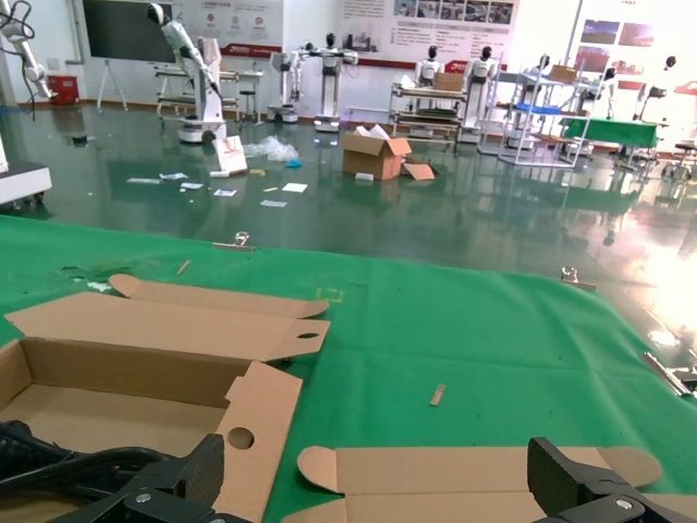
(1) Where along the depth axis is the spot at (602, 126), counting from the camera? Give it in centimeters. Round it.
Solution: 449 cm
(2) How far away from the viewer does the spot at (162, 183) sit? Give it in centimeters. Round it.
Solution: 344 cm
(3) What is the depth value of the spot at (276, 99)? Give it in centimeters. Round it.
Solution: 562 cm
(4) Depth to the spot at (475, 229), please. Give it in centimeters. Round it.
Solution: 309 cm
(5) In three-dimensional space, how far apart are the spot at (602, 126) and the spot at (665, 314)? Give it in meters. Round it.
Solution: 3.08 m
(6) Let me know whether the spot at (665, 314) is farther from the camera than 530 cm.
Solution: No
